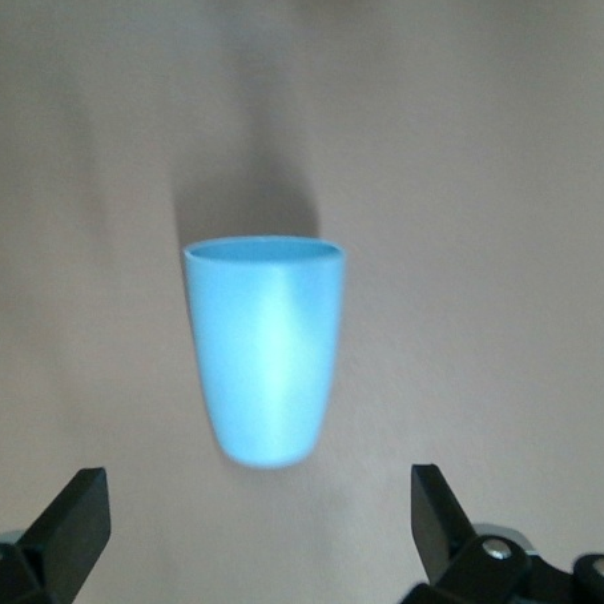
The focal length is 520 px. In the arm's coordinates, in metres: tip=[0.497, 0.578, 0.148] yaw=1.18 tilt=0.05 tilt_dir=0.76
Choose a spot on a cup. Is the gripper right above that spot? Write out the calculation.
Cup: pixel (266, 353)
Spot straight below the gripper: (261, 396)
Offset right in the image ≈ 0.002 m
Offset up in the image ≈ 0.021 m
Image right, in the arm's axes = (cos(yaw), sin(yaw)) = (cos(1.18), sin(1.18)) = (0.381, 0.925)
Image up, in the arm's axes = (-sin(yaw), cos(yaw)) = (-0.925, 0.381)
Move = offset right × image right + offset up × image up = 0.002 × (0.381, 0.925) + 0.021 × (-0.925, 0.381) = (-0.019, 0.010) m
New position = tip + move = (0.497, 0.578) + (-0.019, 0.010) = (0.478, 0.588) m
Length of the move = √((-0.019)² + 0.010²) = 0.021 m
Lined up (within 0.02 m)? 0.021 ≥ 0.02, so no
